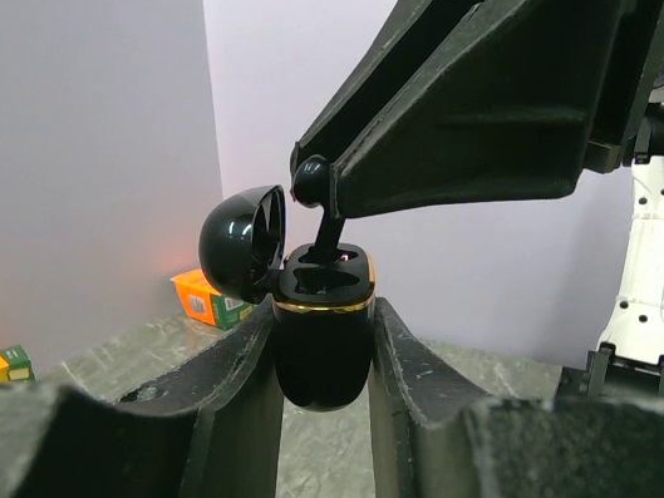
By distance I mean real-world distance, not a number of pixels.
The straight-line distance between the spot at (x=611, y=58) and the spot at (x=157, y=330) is 34.5 in.
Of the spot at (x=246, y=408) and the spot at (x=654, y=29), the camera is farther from the spot at (x=654, y=29).
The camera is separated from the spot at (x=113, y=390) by 28.0 in.
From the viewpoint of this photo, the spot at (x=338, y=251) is 5.1 in away.
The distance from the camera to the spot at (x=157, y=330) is 35.2 in.
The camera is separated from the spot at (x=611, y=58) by 5.5 in.
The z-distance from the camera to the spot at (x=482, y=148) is 5.3 in.
